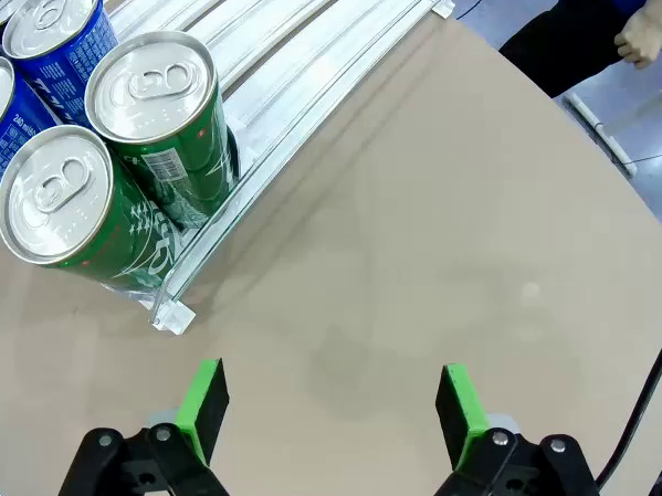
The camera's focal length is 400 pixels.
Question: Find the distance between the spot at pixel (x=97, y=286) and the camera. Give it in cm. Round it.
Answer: Roughly 24 cm

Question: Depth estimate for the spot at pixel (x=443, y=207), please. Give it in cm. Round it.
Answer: Roughly 29 cm

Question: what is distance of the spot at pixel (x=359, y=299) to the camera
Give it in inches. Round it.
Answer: Roughly 11 in

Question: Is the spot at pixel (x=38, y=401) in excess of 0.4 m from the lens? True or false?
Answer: False

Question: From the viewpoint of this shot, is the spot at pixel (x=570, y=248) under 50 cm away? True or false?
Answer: True

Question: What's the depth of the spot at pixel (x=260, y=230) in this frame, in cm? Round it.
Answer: Roughly 27 cm

